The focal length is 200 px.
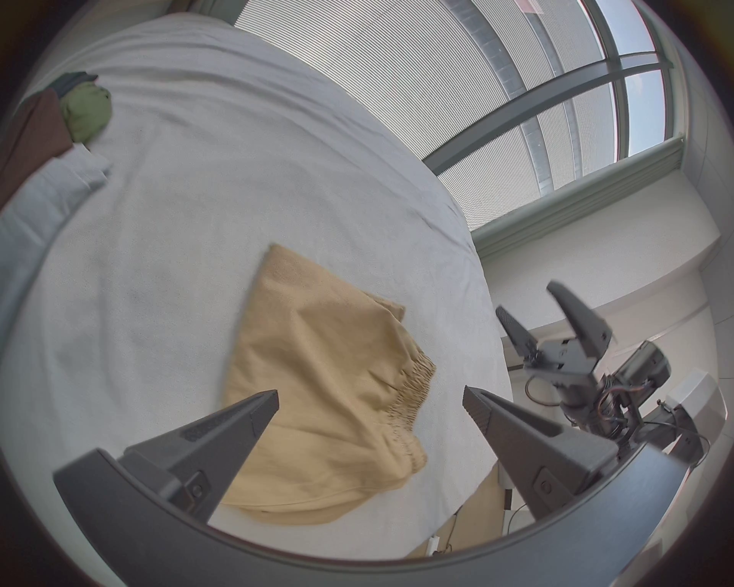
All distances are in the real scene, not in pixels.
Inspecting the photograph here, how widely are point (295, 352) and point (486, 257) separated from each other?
1.93m

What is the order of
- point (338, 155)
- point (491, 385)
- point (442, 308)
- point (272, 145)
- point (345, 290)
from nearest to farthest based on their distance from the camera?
point (345, 290)
point (272, 145)
point (338, 155)
point (442, 308)
point (491, 385)

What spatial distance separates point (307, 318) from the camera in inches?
6.43

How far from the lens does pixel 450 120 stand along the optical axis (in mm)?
873

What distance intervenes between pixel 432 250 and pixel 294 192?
1.330 feet

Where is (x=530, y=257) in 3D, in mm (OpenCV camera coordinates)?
(1433, -323, 1416)

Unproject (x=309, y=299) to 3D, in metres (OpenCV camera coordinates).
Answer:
(-0.051, 0.005, 0.170)

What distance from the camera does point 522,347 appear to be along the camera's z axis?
0.646 ft

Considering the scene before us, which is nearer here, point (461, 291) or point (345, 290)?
point (345, 290)

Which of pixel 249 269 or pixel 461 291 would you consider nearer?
pixel 249 269

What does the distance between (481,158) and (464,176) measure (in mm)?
164

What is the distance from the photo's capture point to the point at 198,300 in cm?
14.4

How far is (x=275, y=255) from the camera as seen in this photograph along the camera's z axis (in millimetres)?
189

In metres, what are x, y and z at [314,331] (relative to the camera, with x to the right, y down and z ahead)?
(-0.046, 0.032, 0.169)

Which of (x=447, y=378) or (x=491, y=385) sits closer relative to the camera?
(x=447, y=378)

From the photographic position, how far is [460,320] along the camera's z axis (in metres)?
0.52

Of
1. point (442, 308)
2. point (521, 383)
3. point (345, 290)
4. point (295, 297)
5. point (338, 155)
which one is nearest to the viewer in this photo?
point (295, 297)

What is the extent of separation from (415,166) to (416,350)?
34.05 inches

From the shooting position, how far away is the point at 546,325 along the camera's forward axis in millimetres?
1292

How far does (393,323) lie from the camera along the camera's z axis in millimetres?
236

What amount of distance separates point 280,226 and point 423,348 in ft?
0.98

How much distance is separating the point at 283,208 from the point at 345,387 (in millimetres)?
231

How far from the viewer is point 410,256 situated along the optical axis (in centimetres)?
42.8
